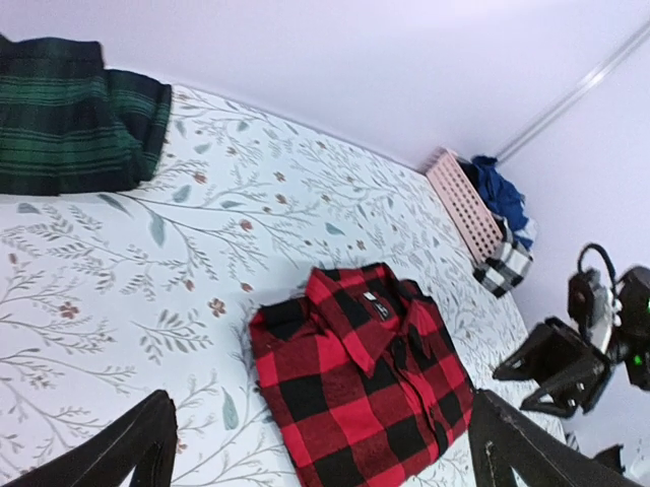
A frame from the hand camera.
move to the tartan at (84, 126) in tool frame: left: 0.202 meters, up: 0.072 meters and forward: 0.191 meters
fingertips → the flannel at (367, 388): 0.224 meters
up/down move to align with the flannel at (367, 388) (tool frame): down: 0.165 meters
